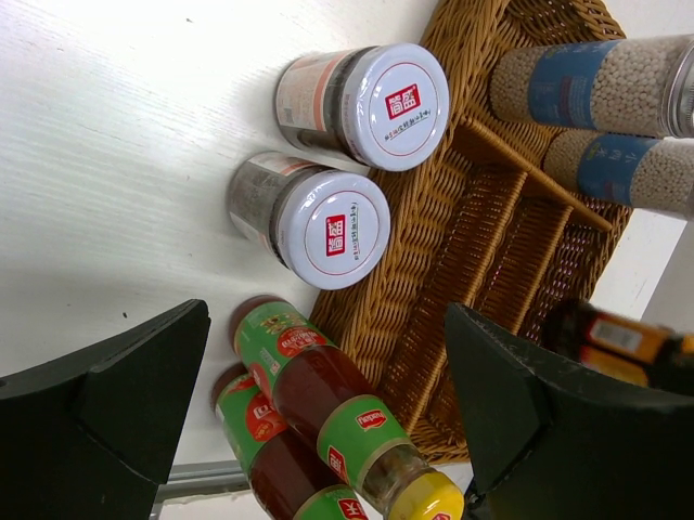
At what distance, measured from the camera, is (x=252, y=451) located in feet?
0.843

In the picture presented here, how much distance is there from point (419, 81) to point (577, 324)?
0.949ft

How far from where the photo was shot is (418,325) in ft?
1.254

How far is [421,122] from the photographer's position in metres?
0.217

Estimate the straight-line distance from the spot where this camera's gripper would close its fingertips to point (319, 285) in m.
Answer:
0.068

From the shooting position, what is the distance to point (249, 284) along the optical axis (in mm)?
303

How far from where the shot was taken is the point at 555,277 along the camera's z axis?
18.43 inches

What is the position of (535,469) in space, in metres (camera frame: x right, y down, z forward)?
(0.037, 0.039, 0.079)

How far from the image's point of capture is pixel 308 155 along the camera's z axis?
0.964ft

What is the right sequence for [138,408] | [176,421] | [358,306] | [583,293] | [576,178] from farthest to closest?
[583,293]
[576,178]
[358,306]
[176,421]
[138,408]

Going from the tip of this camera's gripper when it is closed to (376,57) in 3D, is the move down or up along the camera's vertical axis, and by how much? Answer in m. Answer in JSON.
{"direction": "up", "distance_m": 0.111}

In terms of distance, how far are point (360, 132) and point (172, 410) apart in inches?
5.65

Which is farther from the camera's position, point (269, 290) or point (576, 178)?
point (576, 178)

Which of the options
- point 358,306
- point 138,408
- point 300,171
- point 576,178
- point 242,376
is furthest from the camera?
point 576,178

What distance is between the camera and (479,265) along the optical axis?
34.1cm

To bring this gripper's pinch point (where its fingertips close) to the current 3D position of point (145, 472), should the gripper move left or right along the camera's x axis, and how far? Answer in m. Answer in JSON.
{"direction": "left", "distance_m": 0.043}

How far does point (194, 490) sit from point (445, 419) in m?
0.247

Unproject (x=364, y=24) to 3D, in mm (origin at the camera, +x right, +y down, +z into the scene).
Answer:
(18, -161, 283)

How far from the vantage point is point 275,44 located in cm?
25.8

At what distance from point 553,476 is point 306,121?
0.208m

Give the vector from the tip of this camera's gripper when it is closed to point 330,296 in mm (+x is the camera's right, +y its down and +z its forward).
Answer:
(-1, 8, 182)

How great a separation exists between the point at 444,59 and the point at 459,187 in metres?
0.116

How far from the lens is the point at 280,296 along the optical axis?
0.320m

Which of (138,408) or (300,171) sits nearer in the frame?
(138,408)

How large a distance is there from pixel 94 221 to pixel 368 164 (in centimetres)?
15.6

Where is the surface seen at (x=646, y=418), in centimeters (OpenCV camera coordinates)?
(3.7, 1.8, 5.0)

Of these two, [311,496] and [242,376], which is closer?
[311,496]
